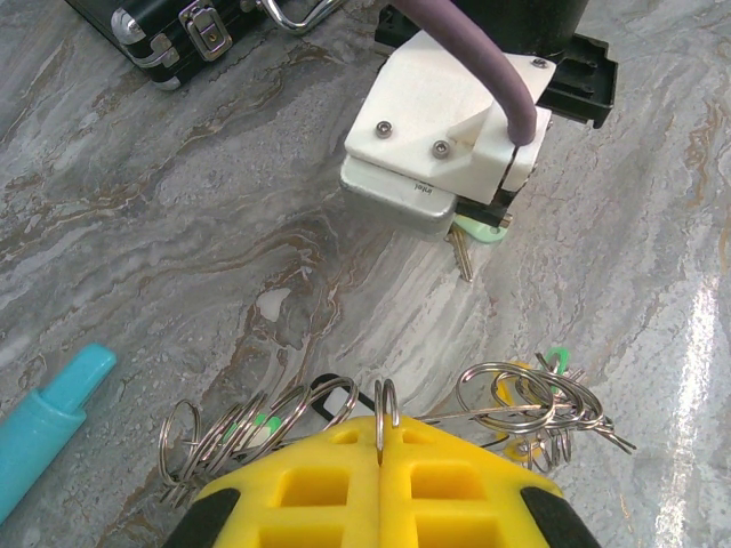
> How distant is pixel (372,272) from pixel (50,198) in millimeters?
approx 255 mm
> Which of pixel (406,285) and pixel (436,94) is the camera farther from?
Probably pixel (406,285).
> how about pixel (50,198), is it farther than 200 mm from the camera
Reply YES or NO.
YES
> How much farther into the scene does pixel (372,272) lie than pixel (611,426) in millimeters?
About 59 mm.
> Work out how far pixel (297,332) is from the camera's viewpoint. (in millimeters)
I'd say 258 mm.
